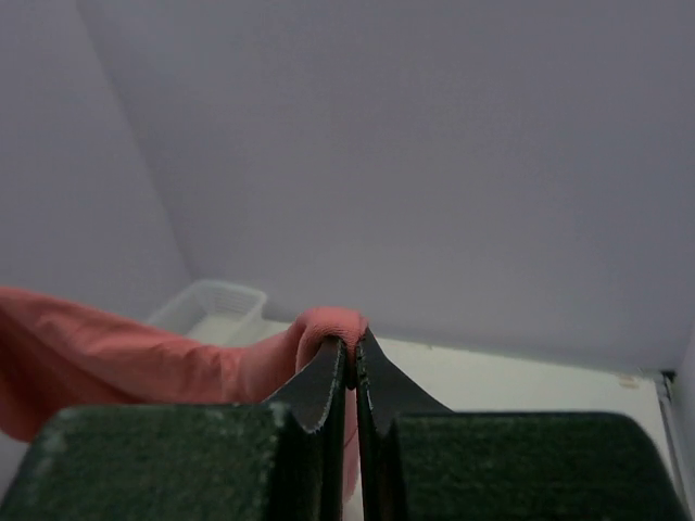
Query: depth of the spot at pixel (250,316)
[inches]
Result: Roughly 40.9 in.
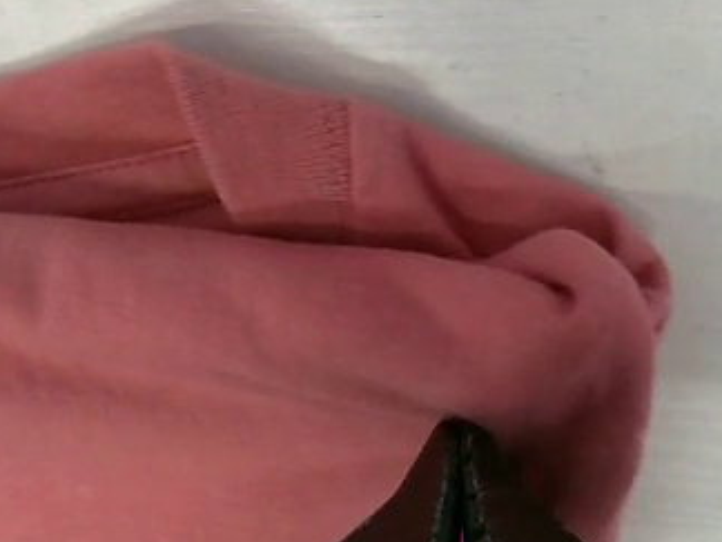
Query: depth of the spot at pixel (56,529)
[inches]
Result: Roughly 7.0 in.
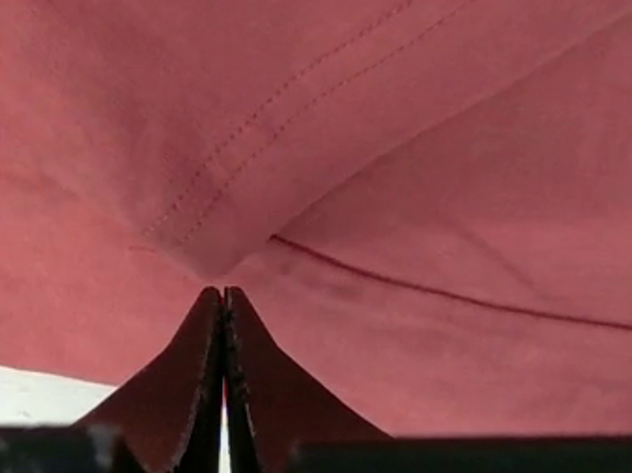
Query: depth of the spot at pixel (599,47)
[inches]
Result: Roughly 5.3 in.
